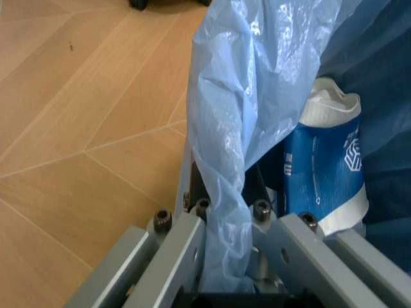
Question: Of the surface at <224, 91> and the surface at <103, 64>, which has the smaller depth?
Answer: surface at <224, 91>

Question: So how far away from us is the light-blue liner seen at <237, 128> in this picture in centimetres? Just the number.
Answer: 9.2

Question: From where this photo was taken, how far away is the crushed blue-and-white carton seen at <327, 173> in centimetres? Just the number.
Answer: 18.4

Question: What is the depth value of the surface at <50, 95> in centimetres? Just the number.
Answer: 53.4

Question: Could you check which is nearer to the camera, the surface at <103, 220> or the surface at <349, 59>?
Answer: surface at <349, 59>

Question: Compute the depth of the surface at <87, 155> in camera coordinates. Answer in centimetres. Just the number.
Answer: 48.1

